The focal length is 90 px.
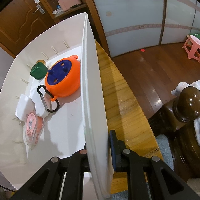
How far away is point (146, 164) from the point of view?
62 millimetres

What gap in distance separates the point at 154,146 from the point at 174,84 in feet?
3.19

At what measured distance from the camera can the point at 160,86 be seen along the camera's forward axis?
783 mm

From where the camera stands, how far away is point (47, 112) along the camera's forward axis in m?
0.16

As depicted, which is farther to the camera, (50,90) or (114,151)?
(50,90)

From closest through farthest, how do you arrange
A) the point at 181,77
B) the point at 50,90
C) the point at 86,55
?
the point at 86,55 → the point at 50,90 → the point at 181,77

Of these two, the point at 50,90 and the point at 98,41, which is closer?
the point at 50,90

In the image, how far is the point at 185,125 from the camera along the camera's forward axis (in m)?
0.27

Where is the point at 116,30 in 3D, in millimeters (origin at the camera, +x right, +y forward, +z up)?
(149, 733, 682)

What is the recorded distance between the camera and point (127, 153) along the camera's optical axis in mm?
74

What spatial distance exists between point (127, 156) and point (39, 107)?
0.17 meters

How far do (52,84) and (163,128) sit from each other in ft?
1.55

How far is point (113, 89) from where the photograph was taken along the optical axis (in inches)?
6.00

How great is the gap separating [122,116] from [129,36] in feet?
3.38

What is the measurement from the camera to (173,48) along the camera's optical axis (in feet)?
3.00

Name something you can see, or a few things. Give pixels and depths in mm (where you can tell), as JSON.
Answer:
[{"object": "dark wooden post", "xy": [189, 104]}, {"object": "pink stool", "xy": [194, 46]}, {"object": "black carabiner", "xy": [47, 99], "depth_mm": 168}]

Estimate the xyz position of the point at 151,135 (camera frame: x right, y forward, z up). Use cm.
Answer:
(7.2, 11.1, -4.8)

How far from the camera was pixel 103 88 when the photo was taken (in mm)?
158
